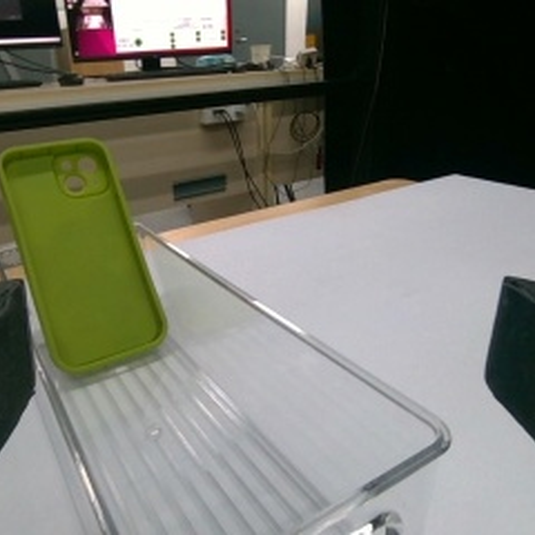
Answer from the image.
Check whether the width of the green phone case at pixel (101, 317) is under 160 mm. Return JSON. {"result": true}
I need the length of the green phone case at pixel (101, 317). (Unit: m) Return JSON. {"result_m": 0.153}
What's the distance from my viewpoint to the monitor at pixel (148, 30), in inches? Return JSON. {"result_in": 68.8}
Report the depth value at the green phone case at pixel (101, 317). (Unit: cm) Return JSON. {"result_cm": 31.0}
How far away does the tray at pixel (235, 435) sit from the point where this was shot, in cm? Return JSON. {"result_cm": 24.8}
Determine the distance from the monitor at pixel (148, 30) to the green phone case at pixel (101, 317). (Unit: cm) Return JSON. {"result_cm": 169.8}
